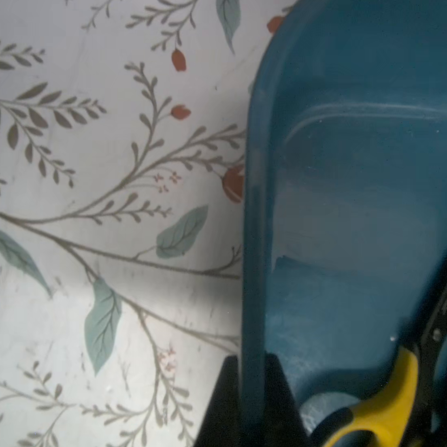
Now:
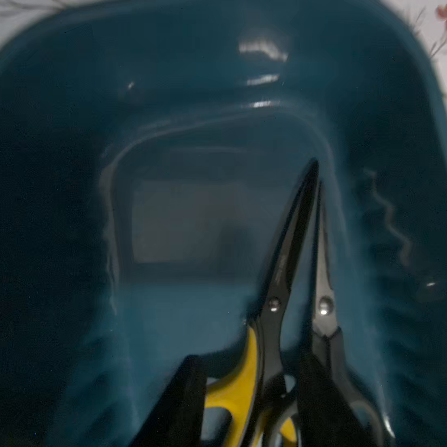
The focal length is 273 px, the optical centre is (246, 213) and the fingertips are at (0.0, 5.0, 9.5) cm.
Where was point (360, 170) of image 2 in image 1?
out of view
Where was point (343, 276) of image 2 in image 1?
out of view
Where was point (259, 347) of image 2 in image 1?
[418, 375]
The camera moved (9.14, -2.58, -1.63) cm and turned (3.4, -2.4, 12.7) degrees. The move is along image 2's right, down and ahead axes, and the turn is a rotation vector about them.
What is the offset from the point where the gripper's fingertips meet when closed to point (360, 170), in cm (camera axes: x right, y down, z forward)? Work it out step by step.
In image 1: out of view, so can't triangulate
Estimated depth: about 13.7 cm
Right of the camera: about 5.7 cm
Down from the camera: about -2.0 cm
From the fingertips = (right, down, depth) - fingertips = (5.7, -2.0, 13.7) - (0.0, 5.0, 9.5) = (5.7, -7.0, 4.2) cm
Between the fingers? no
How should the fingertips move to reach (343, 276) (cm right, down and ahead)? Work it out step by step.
In image 1: out of view, so can't triangulate
Estimated depth: about 14.8 cm
Right of the camera: about 5.2 cm
Down from the camera: about 3.2 cm
From the fingertips = (right, down, depth) - fingertips = (5.2, 3.2, 14.8) - (0.0, 5.0, 9.5) = (5.2, -1.8, 5.3) cm
Between the fingers? no
